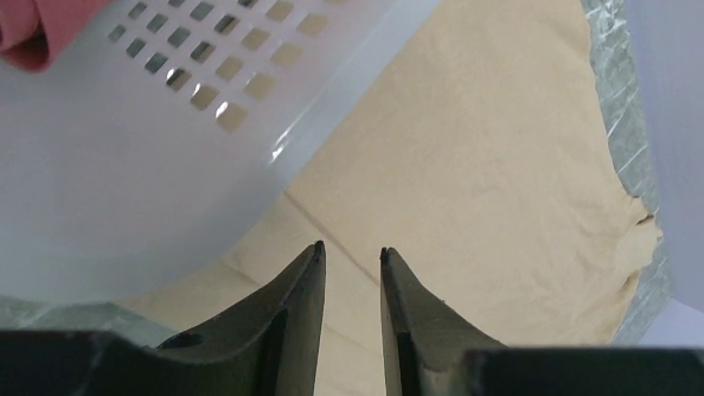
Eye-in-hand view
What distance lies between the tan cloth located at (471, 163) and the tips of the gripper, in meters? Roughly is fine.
0.20 meters

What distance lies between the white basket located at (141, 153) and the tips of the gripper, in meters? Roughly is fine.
0.07 meters

